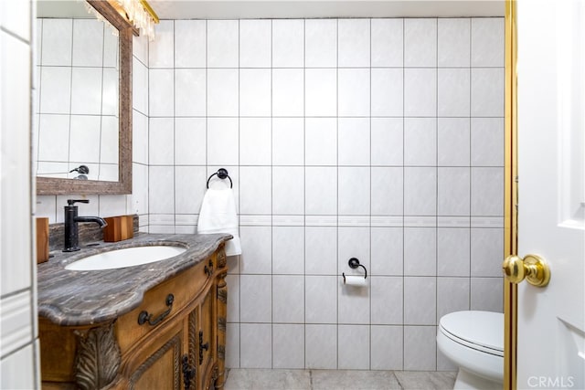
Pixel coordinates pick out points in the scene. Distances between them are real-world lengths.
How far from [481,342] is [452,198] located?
0.80 m

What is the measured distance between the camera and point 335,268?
167cm

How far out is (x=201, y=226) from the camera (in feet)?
5.14

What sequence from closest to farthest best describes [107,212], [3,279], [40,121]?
[3,279], [40,121], [107,212]

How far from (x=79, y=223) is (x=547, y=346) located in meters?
1.53

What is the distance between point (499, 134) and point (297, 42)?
1315mm

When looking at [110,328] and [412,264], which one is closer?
[110,328]

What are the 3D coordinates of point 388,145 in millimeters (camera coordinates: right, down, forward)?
(568, -294, 1654)

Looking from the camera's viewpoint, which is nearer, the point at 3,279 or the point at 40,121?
the point at 3,279

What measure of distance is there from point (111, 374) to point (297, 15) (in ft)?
5.97

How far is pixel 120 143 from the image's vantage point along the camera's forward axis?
4.64 feet

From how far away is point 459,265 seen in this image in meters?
1.67

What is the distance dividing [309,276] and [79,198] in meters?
1.22

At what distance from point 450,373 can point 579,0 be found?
73.8 inches

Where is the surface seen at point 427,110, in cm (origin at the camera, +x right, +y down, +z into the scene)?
(80, -50, 165)

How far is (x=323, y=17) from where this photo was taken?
1.65m

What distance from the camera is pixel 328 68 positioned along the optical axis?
165cm

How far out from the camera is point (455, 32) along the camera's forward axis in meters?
1.65

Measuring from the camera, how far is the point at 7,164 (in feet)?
0.92

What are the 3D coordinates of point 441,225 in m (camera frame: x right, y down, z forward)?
(0.89, 0.18, 1.66)

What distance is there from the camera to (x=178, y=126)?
1.67 metres

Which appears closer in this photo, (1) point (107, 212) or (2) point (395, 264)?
(1) point (107, 212)

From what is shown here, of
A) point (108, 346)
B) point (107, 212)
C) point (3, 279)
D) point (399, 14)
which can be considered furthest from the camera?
point (399, 14)
